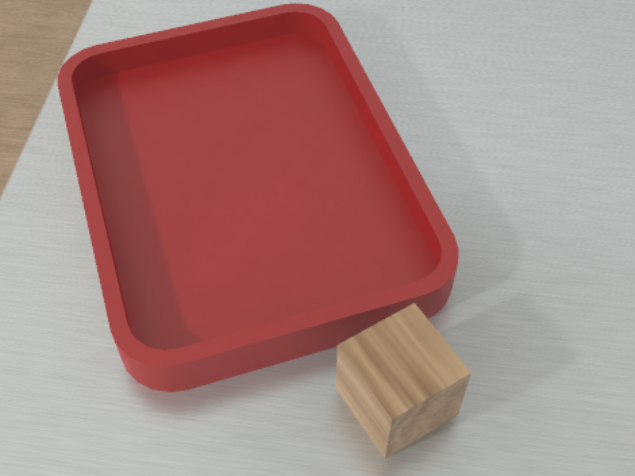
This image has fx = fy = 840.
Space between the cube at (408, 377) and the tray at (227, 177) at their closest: 0.9 cm
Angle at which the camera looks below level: 53°
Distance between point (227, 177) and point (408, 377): 12.7 cm
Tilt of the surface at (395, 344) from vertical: 90°
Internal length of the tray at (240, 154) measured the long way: 16.0 cm
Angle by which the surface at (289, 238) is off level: 0°
